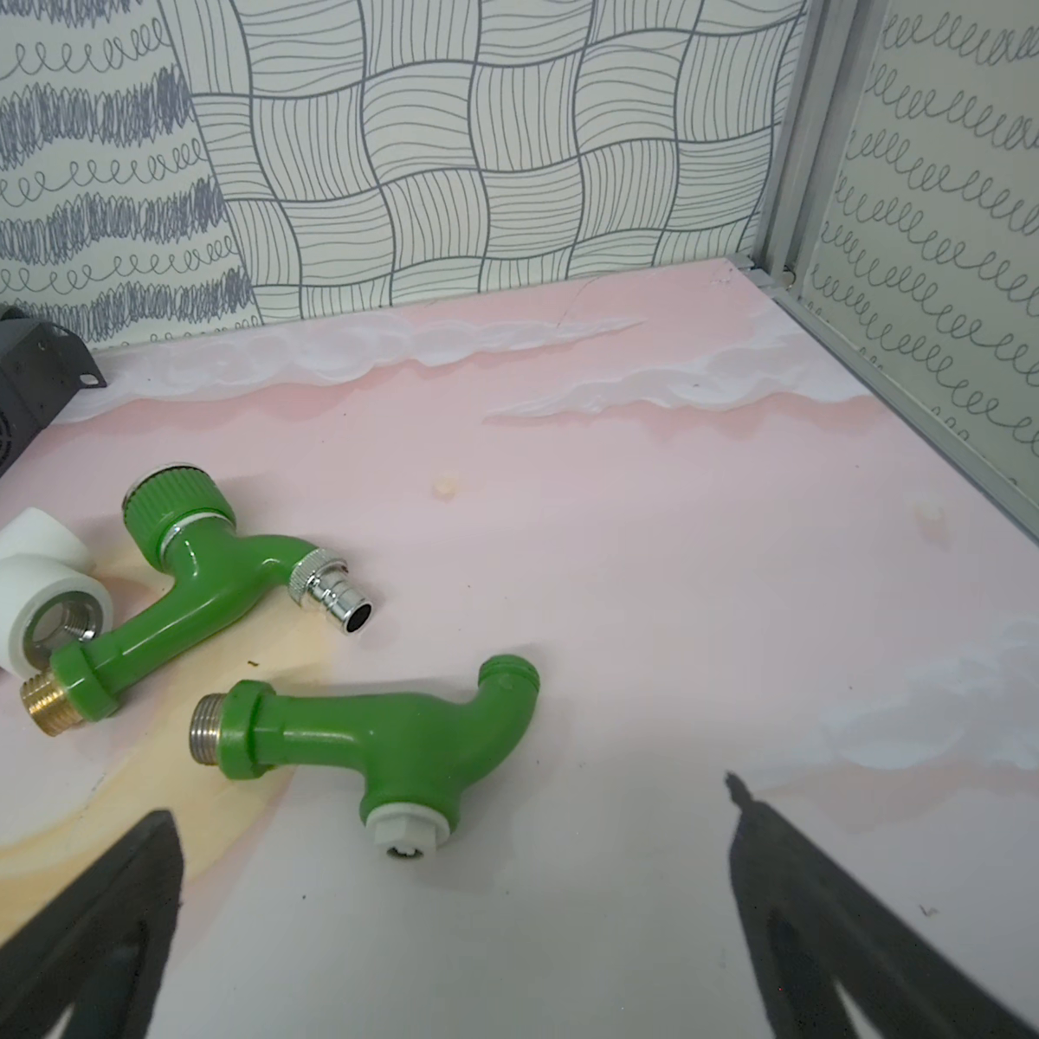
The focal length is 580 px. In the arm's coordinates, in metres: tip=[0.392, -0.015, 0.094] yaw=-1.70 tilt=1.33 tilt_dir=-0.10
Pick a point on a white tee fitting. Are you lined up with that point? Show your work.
White tee fitting: pixel (22, 600)
Where the gripper would land if lowered vertically: (482, 980)
Error right in the picture ≈ -0.152 m
Error up in the picture ≈ 0.091 m
Picture right, in the arm's axes = (cos(yaw), sin(yaw)) = (cos(-1.70), sin(-1.70)) = (-0.129, -0.992)
Picture up, in the arm's axes = (-sin(yaw), cos(yaw)) = (0.992, -0.129)
Move = error right × picture right + error up × picture up = -0.152 × (-0.129, -0.992) + 0.091 × (0.992, -0.129) = (0.110, 0.139) m
Goal = tip + move = (0.392, -0.015) + (0.110, 0.139) = (0.502, 0.124) m
Length of the move = √(0.110² + 0.139²) = 0.177 m
Lined up (within 0.02 m)? 0.177 ≥ 0.02, so no
